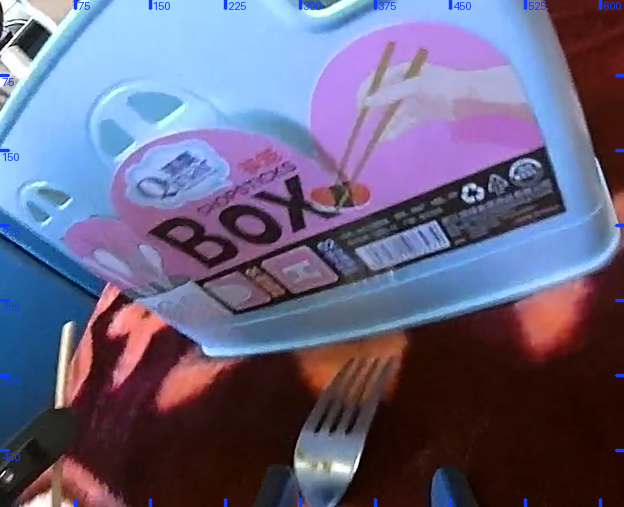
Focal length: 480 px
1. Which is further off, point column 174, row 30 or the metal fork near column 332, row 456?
metal fork near column 332, row 456
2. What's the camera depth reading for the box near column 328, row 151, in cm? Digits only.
11.4
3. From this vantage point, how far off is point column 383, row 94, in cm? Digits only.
10.1
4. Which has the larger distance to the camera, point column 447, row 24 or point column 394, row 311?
point column 394, row 311
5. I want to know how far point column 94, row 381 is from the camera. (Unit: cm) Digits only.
28.3
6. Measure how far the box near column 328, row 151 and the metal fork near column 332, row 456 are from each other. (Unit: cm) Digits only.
8.5
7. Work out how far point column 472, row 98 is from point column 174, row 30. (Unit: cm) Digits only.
6.5
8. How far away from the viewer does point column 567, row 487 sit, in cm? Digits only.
9.2
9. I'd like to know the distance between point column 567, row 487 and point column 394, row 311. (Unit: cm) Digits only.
8.2
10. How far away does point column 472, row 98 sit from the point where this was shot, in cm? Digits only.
9.9
